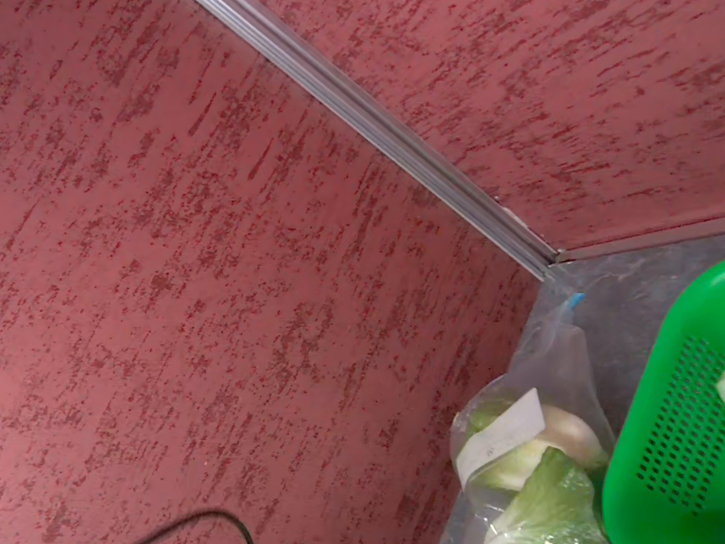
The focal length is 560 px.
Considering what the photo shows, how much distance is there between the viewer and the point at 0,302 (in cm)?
59.1

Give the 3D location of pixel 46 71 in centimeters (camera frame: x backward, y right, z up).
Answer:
(-64.4, -36.2, 20.9)

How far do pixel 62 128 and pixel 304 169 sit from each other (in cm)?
29.6

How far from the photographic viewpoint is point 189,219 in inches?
27.35

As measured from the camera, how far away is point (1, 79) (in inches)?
24.49

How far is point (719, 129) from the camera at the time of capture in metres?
0.597

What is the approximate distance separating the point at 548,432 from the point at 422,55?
1.362ft

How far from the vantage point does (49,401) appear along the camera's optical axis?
0.598 m

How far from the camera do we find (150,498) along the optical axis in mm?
631

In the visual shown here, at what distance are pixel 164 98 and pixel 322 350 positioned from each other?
13.92 inches

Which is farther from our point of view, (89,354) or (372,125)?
(372,125)

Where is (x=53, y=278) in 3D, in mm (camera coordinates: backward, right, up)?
(-617, -352, -8)

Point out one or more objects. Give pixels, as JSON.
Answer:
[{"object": "clear zipper bag", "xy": [538, 363]}]

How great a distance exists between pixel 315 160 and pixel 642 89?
0.386 metres

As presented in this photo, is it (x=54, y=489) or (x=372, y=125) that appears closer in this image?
(x=54, y=489)

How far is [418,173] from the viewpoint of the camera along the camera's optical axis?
0.838m

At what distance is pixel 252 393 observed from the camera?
0.702 metres

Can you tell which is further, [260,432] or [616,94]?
[260,432]
